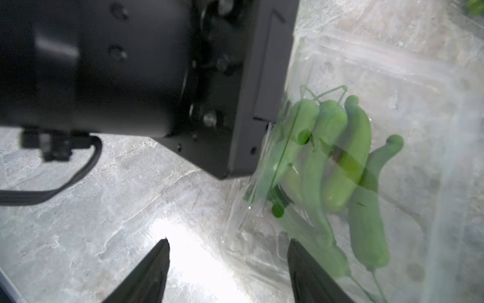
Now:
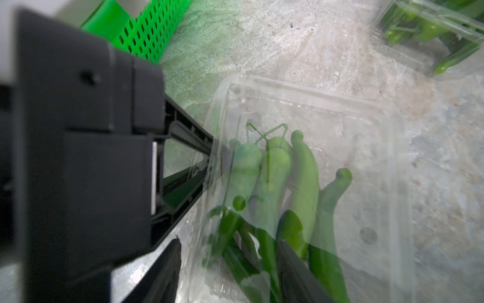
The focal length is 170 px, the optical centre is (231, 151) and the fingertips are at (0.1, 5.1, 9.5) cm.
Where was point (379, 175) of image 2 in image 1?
[428, 152]
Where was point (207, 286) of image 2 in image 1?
[245, 222]
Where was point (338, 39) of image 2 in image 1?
[408, 5]
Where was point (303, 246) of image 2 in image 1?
[346, 196]
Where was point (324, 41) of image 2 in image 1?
[392, 7]
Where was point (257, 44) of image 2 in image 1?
[317, 6]
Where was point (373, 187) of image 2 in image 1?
[419, 161]
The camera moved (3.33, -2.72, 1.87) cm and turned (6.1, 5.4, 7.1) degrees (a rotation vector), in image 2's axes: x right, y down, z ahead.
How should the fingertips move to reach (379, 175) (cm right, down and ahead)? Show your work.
Match in image 1: (428, 152)
Lens distortion: small
Without the rotation = (428, 152) rotated by (-6.1, -5.4, -7.1) degrees = (394, 148)
Shift in y = 148 - 175 = -27 px
Pixels from centre = 148 - 151 = -3 px
Depth = (focal length × move down - pixels from centre × move ahead) / shift = (170 × (-2.72) - (-3) × 1.87) / (-27) = (-462.4 - (-5.61)) / (-27) = -456.79 / (-27) = 16.9 cm
Right of the camera = (x - centre x) × depth / focal length = (379 - 231) × 16.9 / 170 = 14.7 cm
Down from the camera = (y - centre y) × depth / focal length = (175 - 151) × 16.9 / 170 = 2.4 cm
Offset = (right, down, depth) - fingertips = (14.7, 2.4, 16.9) - (0.1, 5.1, 9.5) = (14.6, -2.7, 7.4) cm
Is that point where the fingertips would close? no
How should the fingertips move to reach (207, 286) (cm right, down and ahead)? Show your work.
Match in image 1: (245, 222)
Lens distortion: small
Without the rotation = (245, 222) rotated by (-6.1, -5.4, -7.1) degrees = (239, 242)
Shift in y = 242 - 286 = -44 px
Pixels from centre = 242 - 151 = 91 px
Depth = (focal length × move down - pixels from centre × move ahead) / shift = (170 × (-2.72) - 91 × 1.87) / (-44) = (-462.4 - 170.17) / (-44) = -632.57 / (-44) = 14.4 cm
Right of the camera ≈ -2.1 cm
Down from the camera ≈ 10.7 cm
Offset = (right, down, depth) - fingertips = (-2.1, 10.7, 14.4) - (0.1, 5.1, 9.5) = (-2.2, 5.6, 4.9) cm
Is that point where the fingertips would close? no
